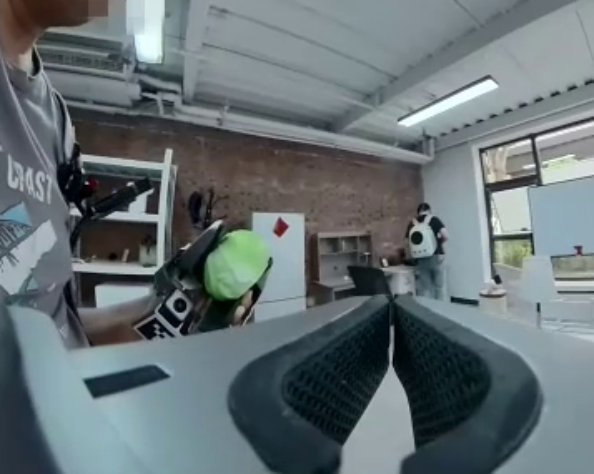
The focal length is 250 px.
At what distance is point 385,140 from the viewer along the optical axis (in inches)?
149.04

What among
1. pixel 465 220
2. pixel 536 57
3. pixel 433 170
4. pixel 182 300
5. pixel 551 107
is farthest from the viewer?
pixel 433 170

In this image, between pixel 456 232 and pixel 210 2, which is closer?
pixel 210 2

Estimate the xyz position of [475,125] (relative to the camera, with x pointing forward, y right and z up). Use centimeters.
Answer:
(286.2, 262.2, 163.0)

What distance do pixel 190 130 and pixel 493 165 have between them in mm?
4322

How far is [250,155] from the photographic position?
306.7 centimetres

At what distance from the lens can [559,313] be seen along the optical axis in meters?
0.88

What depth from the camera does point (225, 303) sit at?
13.96 inches

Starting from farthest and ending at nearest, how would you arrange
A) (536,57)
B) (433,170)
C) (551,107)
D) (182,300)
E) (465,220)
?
(433,170), (465,220), (551,107), (536,57), (182,300)

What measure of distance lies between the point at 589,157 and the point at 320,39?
3.60 m

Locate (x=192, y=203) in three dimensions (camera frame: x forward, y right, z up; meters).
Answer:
(2.508, -1.014, 0.284)

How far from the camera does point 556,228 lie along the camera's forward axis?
184.9 cm

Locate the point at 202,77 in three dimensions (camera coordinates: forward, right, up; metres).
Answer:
(2.445, -1.129, 1.605)

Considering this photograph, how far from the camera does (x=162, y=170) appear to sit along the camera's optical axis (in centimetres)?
220.4

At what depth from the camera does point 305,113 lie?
3175 millimetres

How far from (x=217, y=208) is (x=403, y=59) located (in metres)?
2.51

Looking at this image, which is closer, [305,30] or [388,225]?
[305,30]

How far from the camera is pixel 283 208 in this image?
3219 millimetres

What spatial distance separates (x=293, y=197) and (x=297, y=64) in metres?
1.61

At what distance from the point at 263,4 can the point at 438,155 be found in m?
3.71

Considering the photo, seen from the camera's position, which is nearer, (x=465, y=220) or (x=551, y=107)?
(x=551, y=107)

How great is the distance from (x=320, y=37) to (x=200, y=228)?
80.71 inches

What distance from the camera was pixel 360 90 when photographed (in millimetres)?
2423
